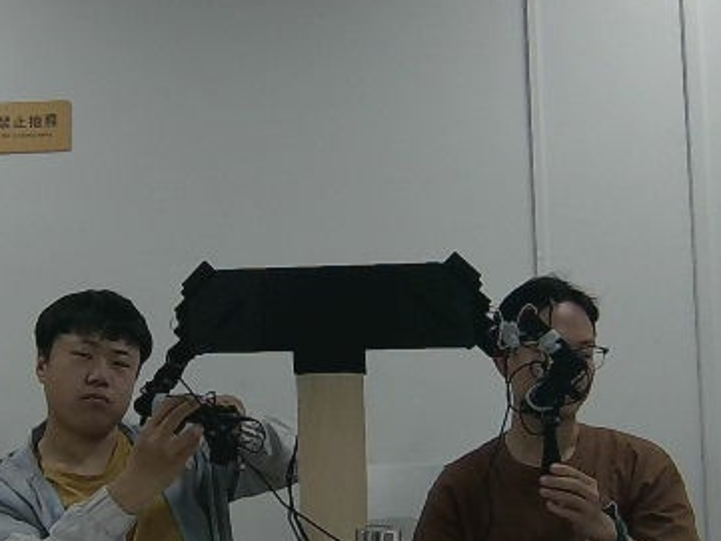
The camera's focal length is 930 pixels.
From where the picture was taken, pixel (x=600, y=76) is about 8.9 feet away.
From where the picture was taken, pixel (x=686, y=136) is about 8.8 feet away.
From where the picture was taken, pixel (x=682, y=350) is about 8.6 feet away.
